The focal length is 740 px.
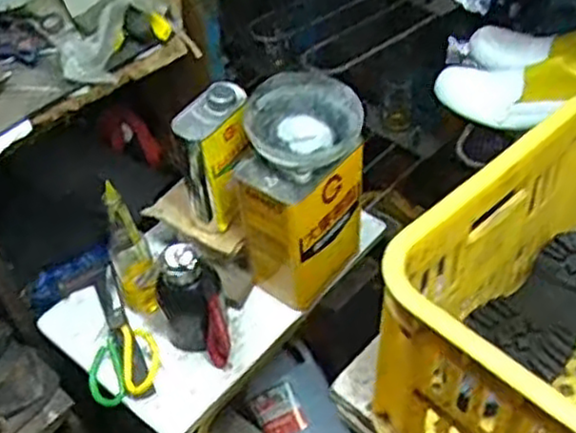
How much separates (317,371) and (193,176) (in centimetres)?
42.1

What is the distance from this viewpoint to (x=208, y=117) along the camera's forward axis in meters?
0.987

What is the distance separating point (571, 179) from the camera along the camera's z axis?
83.1cm

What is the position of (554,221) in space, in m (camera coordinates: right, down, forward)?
(0.313, 0.006, 0.873)

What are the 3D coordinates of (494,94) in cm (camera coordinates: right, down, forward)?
(28.8, -16.9, 103.6)

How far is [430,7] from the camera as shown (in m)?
1.286

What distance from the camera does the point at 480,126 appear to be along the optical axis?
1029mm

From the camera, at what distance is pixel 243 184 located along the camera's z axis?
96.5 cm

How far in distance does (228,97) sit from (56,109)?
0.740ft

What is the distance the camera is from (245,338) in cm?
103.0

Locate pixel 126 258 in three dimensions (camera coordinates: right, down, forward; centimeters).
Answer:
(-22.8, 6.0, 104.4)

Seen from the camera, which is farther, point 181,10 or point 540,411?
point 181,10

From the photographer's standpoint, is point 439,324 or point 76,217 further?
point 76,217

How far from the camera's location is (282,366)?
1234 millimetres

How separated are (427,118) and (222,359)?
0.678 metres

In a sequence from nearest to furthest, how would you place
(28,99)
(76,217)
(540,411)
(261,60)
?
1. (540,411)
2. (28,99)
3. (76,217)
4. (261,60)

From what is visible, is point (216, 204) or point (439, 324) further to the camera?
point (216, 204)

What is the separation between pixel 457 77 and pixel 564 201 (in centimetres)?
28.9

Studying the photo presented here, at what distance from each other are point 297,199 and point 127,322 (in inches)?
11.86

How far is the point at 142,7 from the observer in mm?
1070

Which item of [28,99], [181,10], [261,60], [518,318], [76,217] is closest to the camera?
[518,318]

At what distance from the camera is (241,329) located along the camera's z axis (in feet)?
3.407

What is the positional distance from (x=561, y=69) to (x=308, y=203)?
1.237 feet
